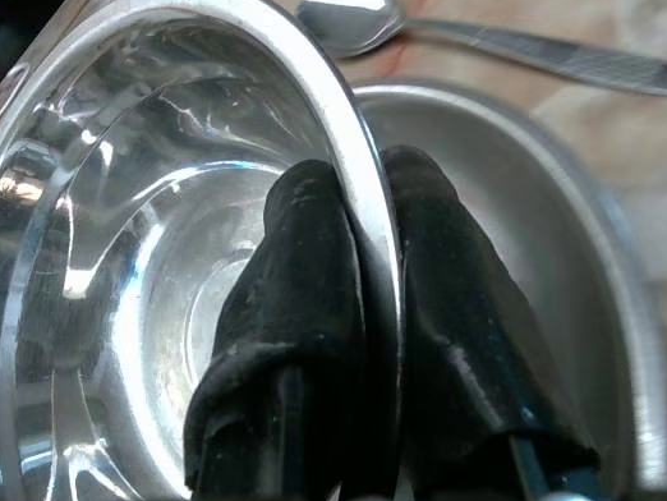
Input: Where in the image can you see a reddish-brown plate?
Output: No reddish-brown plate in this image.
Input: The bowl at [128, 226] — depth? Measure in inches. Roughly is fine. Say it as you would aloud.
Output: Six inches.
